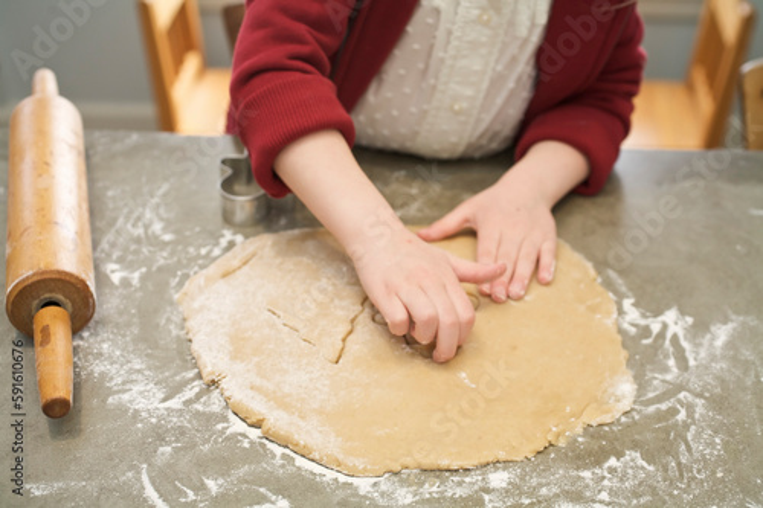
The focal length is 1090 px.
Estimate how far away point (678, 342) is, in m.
0.839
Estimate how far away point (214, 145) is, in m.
1.023
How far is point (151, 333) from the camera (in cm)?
82.4
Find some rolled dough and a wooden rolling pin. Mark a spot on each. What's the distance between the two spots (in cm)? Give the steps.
Rolled dough: pixel (386, 385), depth ~ 78.7 cm
Wooden rolling pin: pixel (49, 237), depth ~ 80.3 cm
Offset across the image ~ 27.1 cm
Depth offset = 80.3 - 78.7 = 1.6 cm
Straight-line distance = sqrt(offset across the image**2 + depth offset**2) = sqrt(27.1**2 + 1.6**2) = 27.1 cm
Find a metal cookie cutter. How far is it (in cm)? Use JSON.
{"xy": [241, 192], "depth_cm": 95.6}
